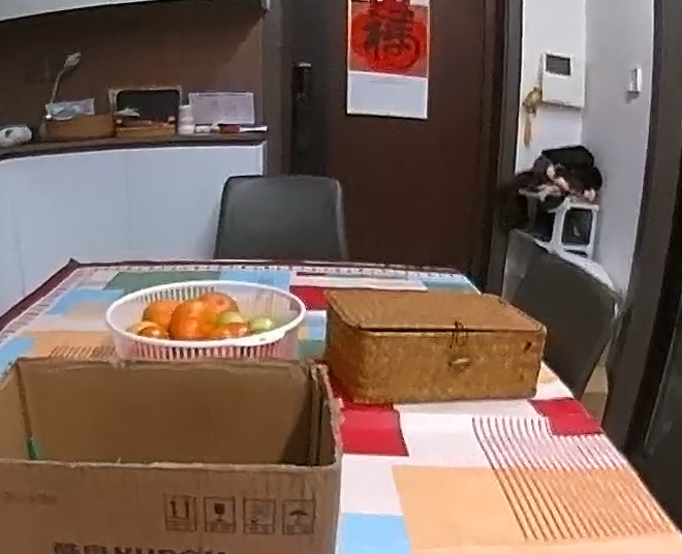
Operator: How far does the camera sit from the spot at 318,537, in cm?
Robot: around 32.8 cm
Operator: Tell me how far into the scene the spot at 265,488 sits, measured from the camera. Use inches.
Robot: around 12.4 in
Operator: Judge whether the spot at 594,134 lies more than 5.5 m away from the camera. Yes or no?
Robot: no
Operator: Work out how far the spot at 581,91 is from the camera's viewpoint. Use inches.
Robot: around 95.9 in
